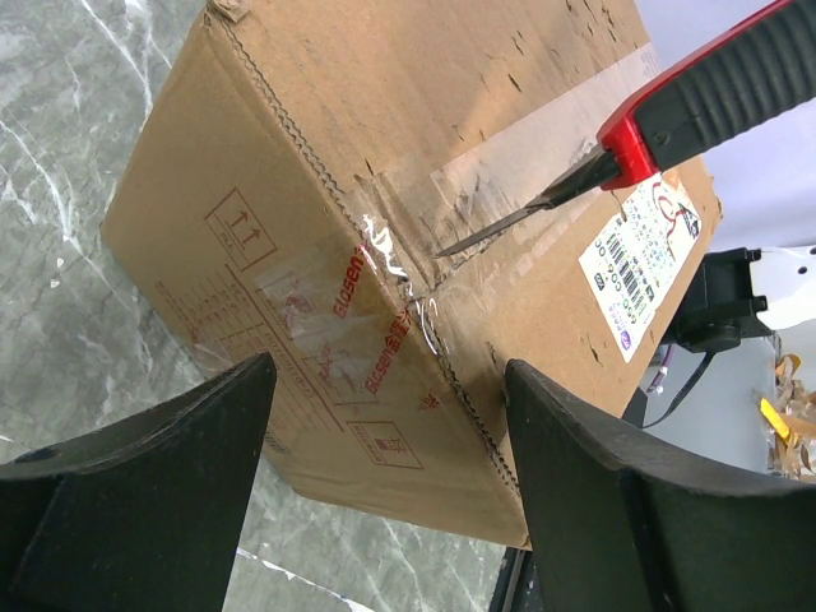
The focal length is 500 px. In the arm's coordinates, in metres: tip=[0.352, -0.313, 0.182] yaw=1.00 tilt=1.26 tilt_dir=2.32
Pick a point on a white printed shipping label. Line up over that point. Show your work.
White printed shipping label: at (633, 262)
Going straight down, the gripper lands at: (386, 368)
Gap right in the image ~ 0.117 m
Gap up in the image ~ 0.058 m
Image right, in the arm's axes = (cos(yaw), sin(yaw)) = (cos(1.00), sin(1.00)) = (0.540, 0.841)
Image up, in the arm's axes = (-sin(yaw), cos(yaw)) = (-0.841, 0.540)
Move = gap right * image right + gap up * image up = 0.117 * (0.540, 0.841) + 0.058 * (-0.841, 0.540) = (0.014, 0.130) m
Target = tip + move = (0.352, -0.313) + (0.014, 0.130) = (0.366, -0.183) m
Distance to move = sqrt(0.014**2 + 0.130**2) = 0.131 m
Lined up before the move (within 0.02 m)? 0.131 >= 0.02, so no
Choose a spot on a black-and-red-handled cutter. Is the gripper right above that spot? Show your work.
Black-and-red-handled cutter: at (755, 73)
Going straight down, the gripper lands at: (386, 368)
Gap right in the image ~ 0.003 m
Gap up in the image ~ 0.036 m
Image right, in the arm's axes = (cos(yaw), sin(yaw)) = (cos(1.00), sin(1.00)) = (0.540, 0.841)
Image up, in the arm's axes = (-sin(yaw), cos(yaw)) = (-0.841, 0.540)
Move = gap right * image right + gap up * image up = 0.003 * (0.540, 0.841) + 0.036 * (-0.841, 0.540) = (-0.029, 0.022) m
Target = tip + move = (0.352, -0.313) + (-0.029, 0.022) = (0.323, -0.291) m
Distance to move = sqrt((-0.029)**2 + 0.022**2) = 0.036 m
Lined up (within 0.02 m)? 0.036 >= 0.02, so no
